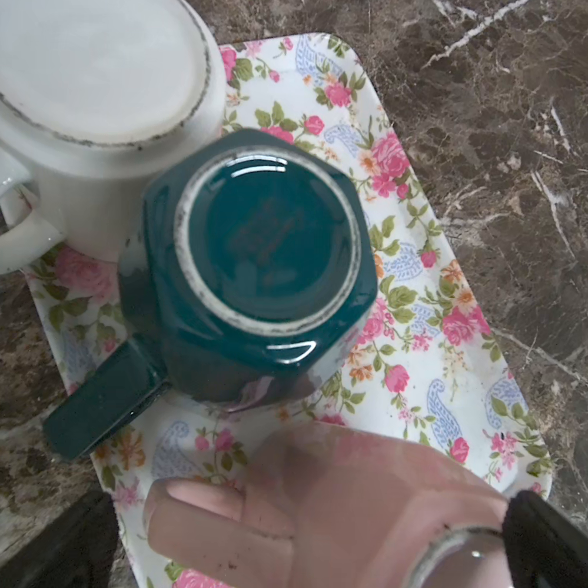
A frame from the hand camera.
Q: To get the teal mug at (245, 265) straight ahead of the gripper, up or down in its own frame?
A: Up.
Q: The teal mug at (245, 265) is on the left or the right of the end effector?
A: Left.
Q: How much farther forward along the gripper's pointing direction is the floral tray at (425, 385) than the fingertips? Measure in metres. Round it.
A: 0.12 m.
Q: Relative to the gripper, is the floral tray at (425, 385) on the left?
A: No.
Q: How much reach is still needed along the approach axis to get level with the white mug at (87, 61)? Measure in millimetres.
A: 82 mm.
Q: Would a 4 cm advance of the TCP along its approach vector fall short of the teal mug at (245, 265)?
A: No.
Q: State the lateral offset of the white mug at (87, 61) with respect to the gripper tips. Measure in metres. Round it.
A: 0.07 m to the left.
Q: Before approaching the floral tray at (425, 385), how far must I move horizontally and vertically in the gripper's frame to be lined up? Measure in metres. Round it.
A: 0.07 m to the right; 0.06 m down.
